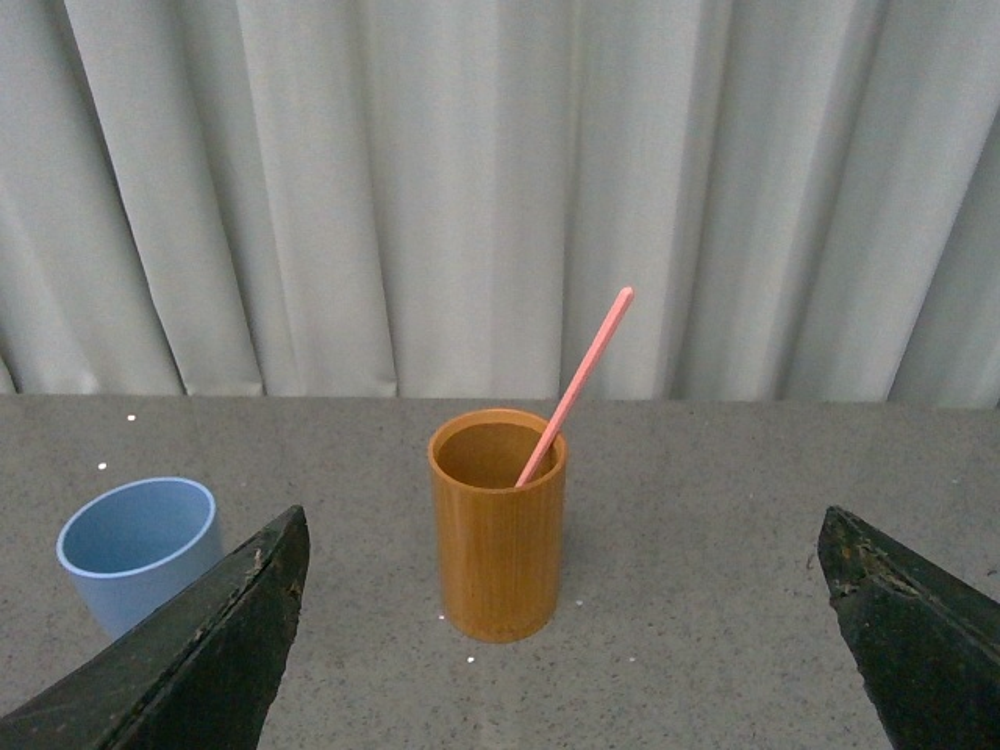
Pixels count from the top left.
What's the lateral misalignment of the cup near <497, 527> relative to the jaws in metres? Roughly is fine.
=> Left: 0.01 m
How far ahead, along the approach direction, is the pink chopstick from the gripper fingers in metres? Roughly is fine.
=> 0.25 m
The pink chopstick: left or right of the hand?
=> Right
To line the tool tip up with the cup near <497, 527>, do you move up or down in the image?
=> Down
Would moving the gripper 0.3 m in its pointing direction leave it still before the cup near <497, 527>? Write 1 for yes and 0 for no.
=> 0
